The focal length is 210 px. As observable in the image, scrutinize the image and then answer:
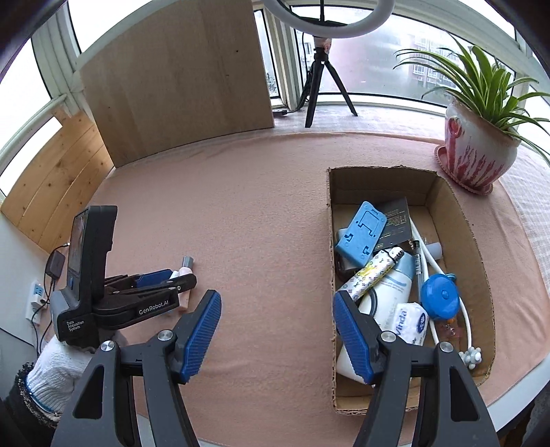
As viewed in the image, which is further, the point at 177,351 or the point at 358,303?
the point at 358,303

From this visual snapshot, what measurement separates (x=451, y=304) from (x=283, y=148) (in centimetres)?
37.7

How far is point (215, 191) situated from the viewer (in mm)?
355

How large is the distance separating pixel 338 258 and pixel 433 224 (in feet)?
0.53

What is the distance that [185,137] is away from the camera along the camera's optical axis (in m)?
0.48

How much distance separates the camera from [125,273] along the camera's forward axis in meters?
0.29

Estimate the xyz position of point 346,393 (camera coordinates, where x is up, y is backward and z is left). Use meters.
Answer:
(-0.153, -0.161, -0.069)

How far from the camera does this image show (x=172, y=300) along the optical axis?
177 millimetres

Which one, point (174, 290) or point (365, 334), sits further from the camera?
point (174, 290)

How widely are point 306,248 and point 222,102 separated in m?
0.40

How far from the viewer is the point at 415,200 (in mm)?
259

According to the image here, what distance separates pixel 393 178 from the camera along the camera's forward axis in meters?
0.24

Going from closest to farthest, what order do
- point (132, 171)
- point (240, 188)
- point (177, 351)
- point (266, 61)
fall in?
point (177, 351), point (240, 188), point (266, 61), point (132, 171)

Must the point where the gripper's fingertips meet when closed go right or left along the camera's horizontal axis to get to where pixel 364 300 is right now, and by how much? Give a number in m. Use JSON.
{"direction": "right", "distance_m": 0.085}

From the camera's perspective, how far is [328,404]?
16.1 cm

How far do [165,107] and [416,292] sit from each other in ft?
2.07

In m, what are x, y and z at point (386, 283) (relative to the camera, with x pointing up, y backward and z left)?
(-0.044, -0.187, -0.109)

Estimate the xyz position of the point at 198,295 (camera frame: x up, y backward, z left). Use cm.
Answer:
(-7.2, -25.2, 9.9)

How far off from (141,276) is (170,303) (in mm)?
94

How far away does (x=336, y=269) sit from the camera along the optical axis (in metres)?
0.23

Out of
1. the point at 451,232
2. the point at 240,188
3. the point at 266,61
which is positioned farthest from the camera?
the point at 266,61

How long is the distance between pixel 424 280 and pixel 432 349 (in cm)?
14.8

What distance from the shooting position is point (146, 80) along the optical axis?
34.8cm

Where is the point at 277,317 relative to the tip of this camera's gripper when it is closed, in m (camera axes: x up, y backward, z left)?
(-0.050, -0.093, -0.001)

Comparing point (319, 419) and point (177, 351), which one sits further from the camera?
point (319, 419)

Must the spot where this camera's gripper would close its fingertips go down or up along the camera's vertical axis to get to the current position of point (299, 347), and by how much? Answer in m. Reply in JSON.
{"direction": "down", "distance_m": 0.076}

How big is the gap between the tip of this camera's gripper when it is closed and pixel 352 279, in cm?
10.4
